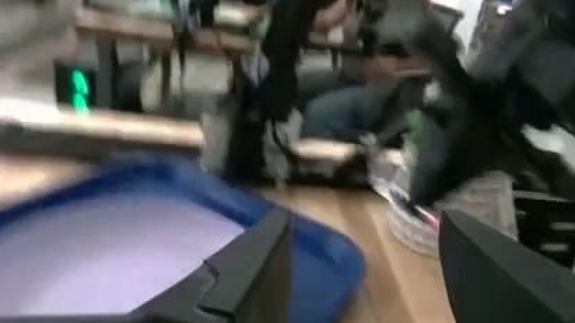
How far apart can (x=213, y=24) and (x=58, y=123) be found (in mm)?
1123

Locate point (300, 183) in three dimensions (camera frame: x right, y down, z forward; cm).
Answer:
(2.0, 3.2, 66.3)

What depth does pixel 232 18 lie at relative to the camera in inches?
73.29

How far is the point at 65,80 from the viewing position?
7.383 feet

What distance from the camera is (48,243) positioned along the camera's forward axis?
1.549ft

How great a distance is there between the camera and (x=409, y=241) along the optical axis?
1.794ft

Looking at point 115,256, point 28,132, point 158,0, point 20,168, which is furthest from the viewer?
point 158,0

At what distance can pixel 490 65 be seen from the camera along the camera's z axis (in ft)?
0.95

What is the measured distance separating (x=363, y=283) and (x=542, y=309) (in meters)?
0.44

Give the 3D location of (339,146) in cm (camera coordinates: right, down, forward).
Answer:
(7.9, -2.3, 68.0)

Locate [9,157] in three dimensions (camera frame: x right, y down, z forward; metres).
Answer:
(-0.355, -0.006, 0.619)

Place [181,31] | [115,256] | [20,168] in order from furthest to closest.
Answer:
[181,31], [20,168], [115,256]

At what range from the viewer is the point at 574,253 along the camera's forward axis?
0.72 metres

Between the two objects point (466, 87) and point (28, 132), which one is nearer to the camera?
point (466, 87)

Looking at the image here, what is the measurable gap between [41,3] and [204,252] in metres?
5.69

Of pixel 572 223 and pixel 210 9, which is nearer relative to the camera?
pixel 572 223

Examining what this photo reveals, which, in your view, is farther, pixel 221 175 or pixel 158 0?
pixel 158 0

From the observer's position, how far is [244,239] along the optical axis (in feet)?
0.29

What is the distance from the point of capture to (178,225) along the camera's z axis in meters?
0.53

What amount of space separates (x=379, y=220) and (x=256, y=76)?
0.821ft

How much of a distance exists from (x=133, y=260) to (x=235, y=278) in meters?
0.43

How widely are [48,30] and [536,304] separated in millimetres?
5085

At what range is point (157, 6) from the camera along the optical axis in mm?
1894
